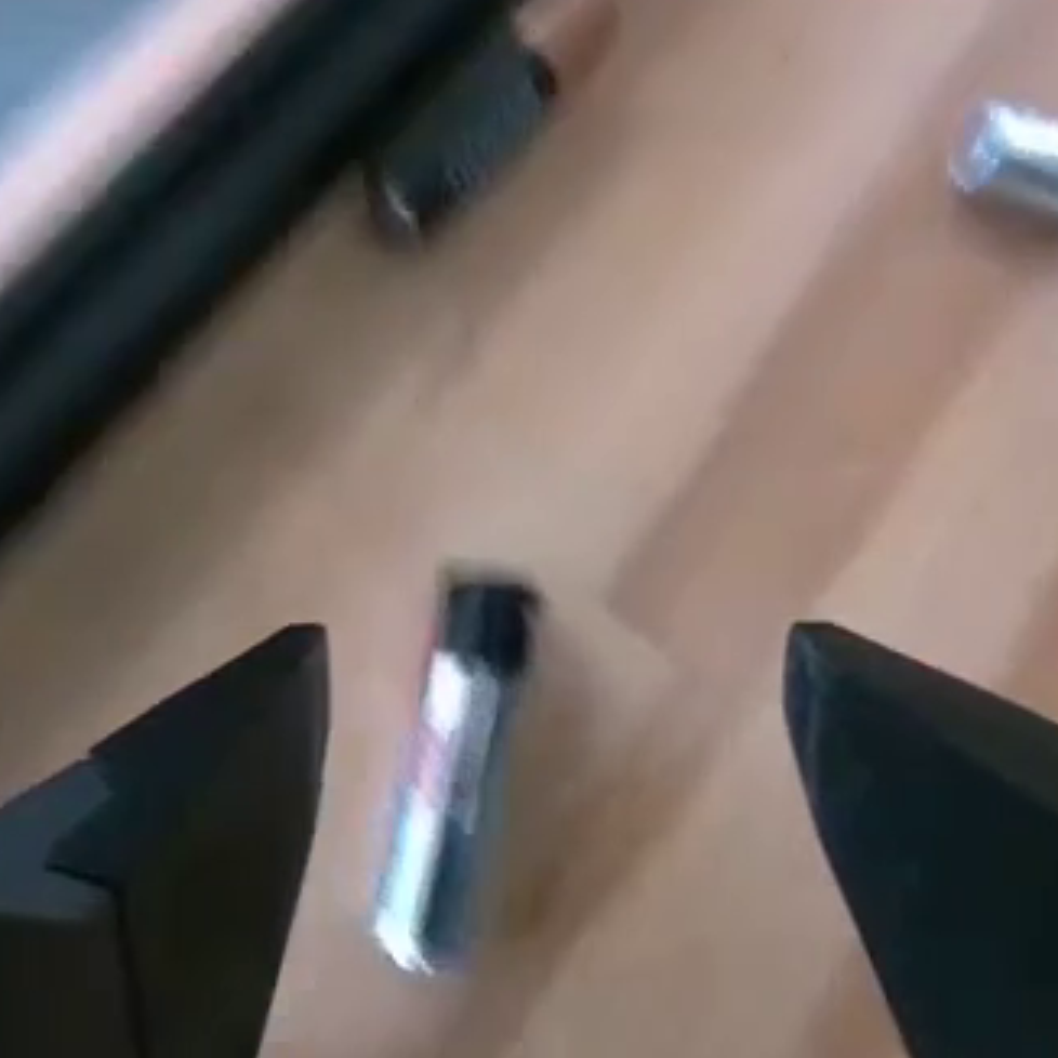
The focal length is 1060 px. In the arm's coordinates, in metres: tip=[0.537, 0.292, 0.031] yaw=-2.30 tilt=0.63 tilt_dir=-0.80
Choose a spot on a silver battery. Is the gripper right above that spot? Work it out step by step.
Silver battery: pixel (446, 774)
Spot straight below the gripper: (543, 702)
Gap right in the picture ≈ -0.013 m
Gap up in the picture ≈ -0.010 m
Picture right, in the arm's axes = (cos(yaw), sin(yaw)) = (cos(-2.30), sin(-2.30)) = (-0.666, -0.746)
Picture up, in the arm's axes = (-sin(yaw), cos(yaw)) = (0.746, -0.666)
Move = gap right * picture right + gap up * picture up = -0.013 * (-0.666, -0.746) + (-0.010) * (0.746, -0.666) = (0.001, 0.016) m
Goal = tip + move = (0.537, 0.292) + (0.001, 0.016) = (0.538, 0.308) m
Length of the move = sqrt(0.001^2 + 0.016^2) = 0.016 m
Lined up (within 0.02 m)? 0.016 < 0.02, so yes
